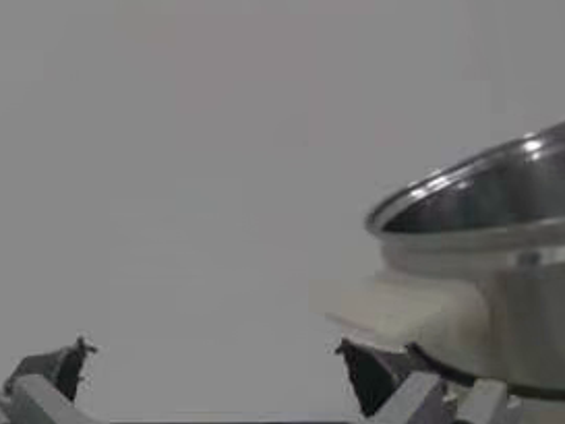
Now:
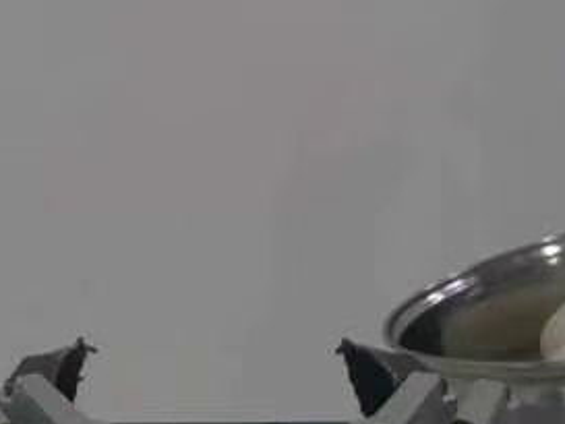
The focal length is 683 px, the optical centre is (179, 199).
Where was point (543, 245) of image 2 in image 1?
[524, 141]
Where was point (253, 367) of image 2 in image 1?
[243, 283]
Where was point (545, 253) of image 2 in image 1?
[526, 149]
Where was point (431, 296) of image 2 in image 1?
[414, 192]
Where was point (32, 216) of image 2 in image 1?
[17, 142]
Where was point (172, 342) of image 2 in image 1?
[163, 262]
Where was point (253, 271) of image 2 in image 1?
[240, 190]
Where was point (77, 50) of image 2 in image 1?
out of view
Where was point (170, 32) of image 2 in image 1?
out of view
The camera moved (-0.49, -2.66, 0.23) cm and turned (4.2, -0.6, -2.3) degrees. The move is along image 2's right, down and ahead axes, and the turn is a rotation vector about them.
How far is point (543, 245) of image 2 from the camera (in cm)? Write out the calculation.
In image 1: (524, 141)
Lens distortion: small
Without the rotation = (524, 141) rotated by (-4.2, 0.6, 2.3) degrees = (533, 205)
Disparity in y = 205 - 245 = -40 px
Pixels from centre = 205 - 199 = 6 px
Depth = (focal length · move down - pixels from centre · move ahead) / disparity = (683 · (-2.66) - 6 · 0.23) / (-40) = (-1816.78 - 1.38) / (-40) = -1818.16 / (-40) = 45.5 cm
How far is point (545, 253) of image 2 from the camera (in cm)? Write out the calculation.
In image 1: (526, 149)
Lens distortion: small
Without the rotation = (526, 149) rotated by (-4.2, 0.6, 2.3) degrees = (535, 213)
Disparity in y = 213 - 253 = -40 px
Pixels from centre = 213 - 199 = 14 px
Depth = (focal length · move down - pixels from centre · move ahead) / disparity = (683 · (-2.66) - 14 · 0.23) / (-40) = (-1816.78 - 3.22) / (-40) = -1820 / (-40) = 45.5 cm
